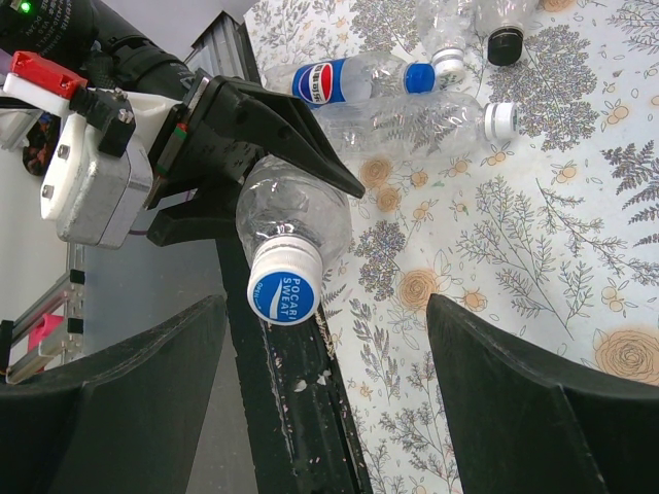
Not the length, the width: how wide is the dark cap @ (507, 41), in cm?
Probably around 2.9cm.
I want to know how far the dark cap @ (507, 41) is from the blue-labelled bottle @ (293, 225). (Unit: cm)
About 30.5cm, straight-line.
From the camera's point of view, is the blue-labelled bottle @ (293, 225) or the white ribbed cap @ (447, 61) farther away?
the white ribbed cap
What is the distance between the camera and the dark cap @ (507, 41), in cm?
Approximately 36.4cm.
